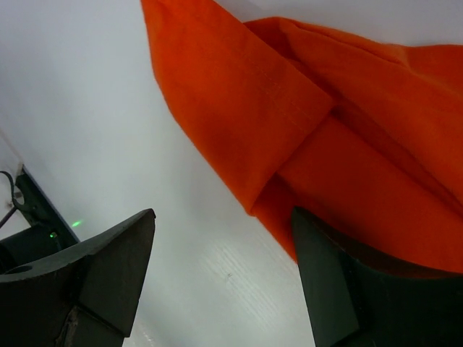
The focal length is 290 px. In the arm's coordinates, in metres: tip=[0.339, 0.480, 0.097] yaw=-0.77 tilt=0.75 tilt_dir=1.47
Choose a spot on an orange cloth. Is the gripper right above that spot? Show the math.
Orange cloth: pixel (331, 122)
Going straight down, the gripper lands at: (240, 200)
Offset right in the image: about 0.046 m
Offset up in the image: about 0.046 m
Image right, in the arm's axes = (cos(yaw), sin(yaw)) = (cos(-0.77), sin(-0.77)) = (0.718, -0.696)
Image up, in the arm's axes = (-sin(yaw), cos(yaw)) = (0.696, 0.718)
Move = offset right * image right + offset up * image up = 0.046 * (0.718, -0.696) + 0.046 * (0.696, 0.718) = (0.065, 0.001) m
New position = tip + move = (0.339, 0.480) + (0.065, 0.001) = (0.404, 0.481) m
Distance to move = sqrt(0.065^2 + 0.001^2) = 0.065 m
Lined up (within 0.02 m)? 0.065 >= 0.02, so no
